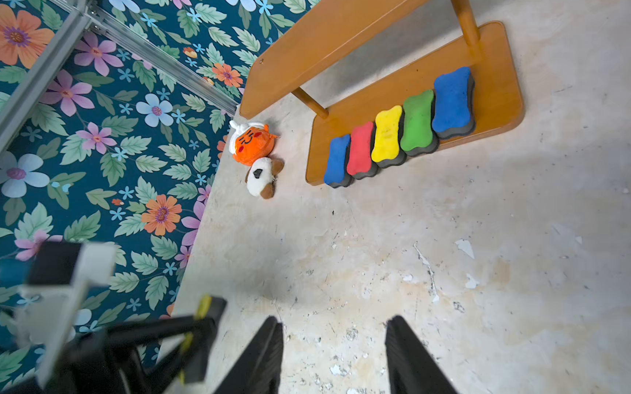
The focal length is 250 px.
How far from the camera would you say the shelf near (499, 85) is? 9.4 inches
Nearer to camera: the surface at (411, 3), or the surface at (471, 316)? The surface at (411, 3)
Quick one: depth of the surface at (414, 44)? 13.7 inches
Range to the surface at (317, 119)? 17.4 inches
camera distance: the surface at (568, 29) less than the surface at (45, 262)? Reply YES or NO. NO
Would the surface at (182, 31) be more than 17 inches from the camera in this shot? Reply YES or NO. YES
